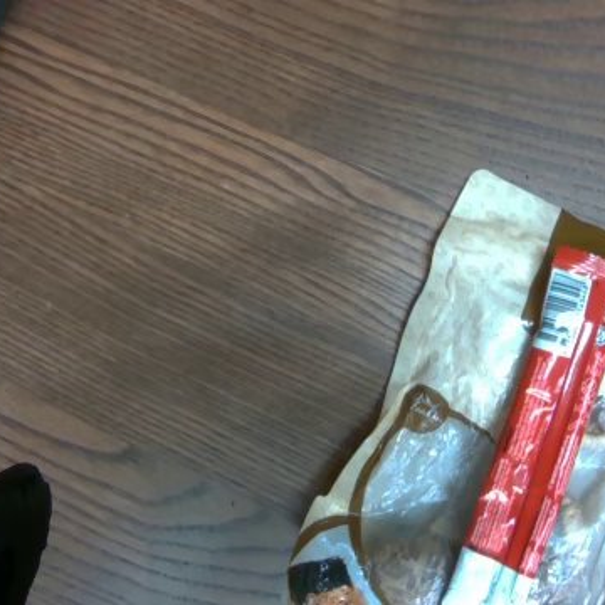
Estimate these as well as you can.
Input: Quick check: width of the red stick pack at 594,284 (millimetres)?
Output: Around 28mm across.
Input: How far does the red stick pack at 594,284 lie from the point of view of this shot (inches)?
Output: I'd estimate 8.4in.
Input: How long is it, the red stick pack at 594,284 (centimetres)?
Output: It's about 12.5cm long.
